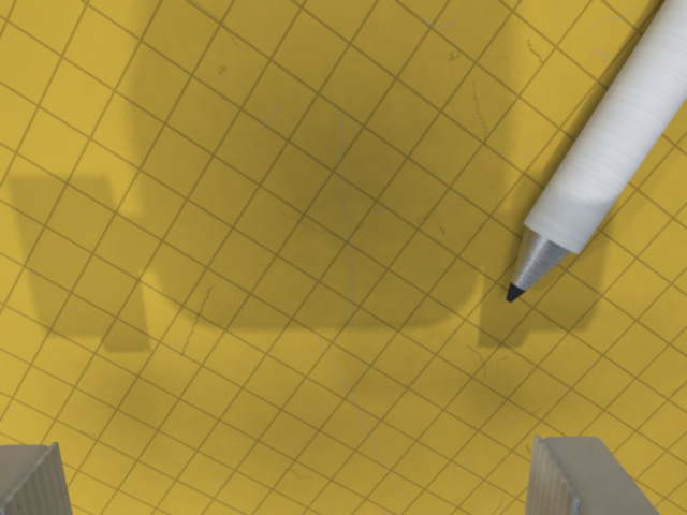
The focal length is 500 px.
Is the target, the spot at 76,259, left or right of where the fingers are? left
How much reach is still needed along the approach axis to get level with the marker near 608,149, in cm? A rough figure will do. around 3 centimetres
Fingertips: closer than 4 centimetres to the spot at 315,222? no
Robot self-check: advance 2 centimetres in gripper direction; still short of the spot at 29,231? yes
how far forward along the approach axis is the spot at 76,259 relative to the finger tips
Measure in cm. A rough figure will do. around 5 centimetres
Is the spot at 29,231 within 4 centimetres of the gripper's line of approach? no
